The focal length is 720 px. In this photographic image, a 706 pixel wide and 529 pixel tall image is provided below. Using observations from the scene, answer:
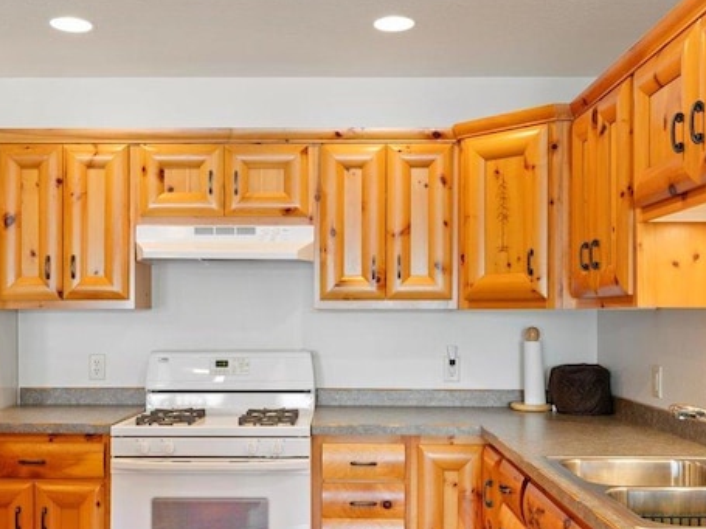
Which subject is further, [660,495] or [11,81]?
[11,81]

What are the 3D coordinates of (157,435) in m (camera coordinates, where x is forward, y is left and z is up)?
(2.66, 0.73, -0.64)

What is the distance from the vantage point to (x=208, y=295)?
3.32 meters

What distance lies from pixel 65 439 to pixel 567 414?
2.04m

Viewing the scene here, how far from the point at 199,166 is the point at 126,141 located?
322mm

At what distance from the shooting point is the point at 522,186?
2899 millimetres

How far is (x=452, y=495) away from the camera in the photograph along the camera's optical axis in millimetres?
2725

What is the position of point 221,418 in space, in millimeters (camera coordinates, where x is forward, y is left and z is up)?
(2948, 545, -635)

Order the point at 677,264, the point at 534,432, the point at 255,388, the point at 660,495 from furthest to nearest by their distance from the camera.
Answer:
the point at 255,388 > the point at 534,432 > the point at 677,264 > the point at 660,495

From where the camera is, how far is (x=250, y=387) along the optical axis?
3.15m

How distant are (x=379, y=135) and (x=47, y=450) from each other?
1823 mm

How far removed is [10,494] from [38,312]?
2.97 ft

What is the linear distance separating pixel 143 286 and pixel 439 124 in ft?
4.99

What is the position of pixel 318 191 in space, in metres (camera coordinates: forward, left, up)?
(3.06, 0.14, 0.30)

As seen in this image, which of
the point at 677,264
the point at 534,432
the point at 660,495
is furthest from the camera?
the point at 534,432

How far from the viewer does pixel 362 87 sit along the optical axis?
3.38 metres

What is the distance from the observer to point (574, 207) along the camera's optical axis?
2.72m

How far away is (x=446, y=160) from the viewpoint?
3.08 metres

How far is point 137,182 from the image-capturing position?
304 centimetres

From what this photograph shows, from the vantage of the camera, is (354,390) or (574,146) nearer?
(574,146)

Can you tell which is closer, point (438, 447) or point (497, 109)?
point (438, 447)

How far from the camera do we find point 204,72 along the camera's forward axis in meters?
3.29

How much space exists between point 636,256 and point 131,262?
197cm
